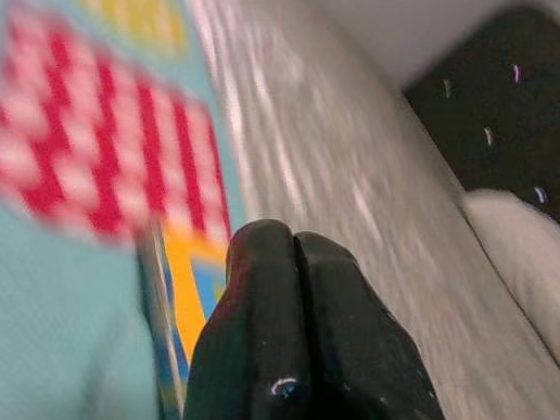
Q: The spot at pixel (207, 325): more than 10 cm from the lens or not?
[1] Yes
[2] No
A: [2] No
Q: The spot at pixel (128, 250) is how far from the spot at pixel (355, 242)?
[1] 24.9 cm
[2] 37.3 cm
[3] 16.6 cm
A: [1] 24.9 cm
Q: Estimate depth: the spot at pixel (48, 177).
[1] 16.1 cm
[2] 34.2 cm
A: [1] 16.1 cm
Q: How much distance lies between the spot at pixel (520, 302) and the spot at pixel (60, 67), point to point?
[1] 98.7 cm
[2] 209.8 cm
A: [1] 98.7 cm
Q: Which would the camera see as farther away: the spot at pixel (60, 67) or the spot at pixel (128, 250)?
[1] the spot at pixel (128, 250)
[2] the spot at pixel (60, 67)
A: [2] the spot at pixel (60, 67)
Q: How far away from the viewer does the spot at pixel (355, 242) sit?
[1] 18.8 cm
[2] 38.4 cm
[3] 54.8 cm
[4] 26.8 cm
A: [2] 38.4 cm
Q: Determine whether the spot at pixel (52, 155) is located at a distance greater than 36 cm from the camera.
[1] No
[2] Yes
A: [1] No
Q: I'd like the distance from the camera to the spot at pixel (520, 302).
[1] 93.9 cm
[2] 179.4 cm
A: [1] 93.9 cm
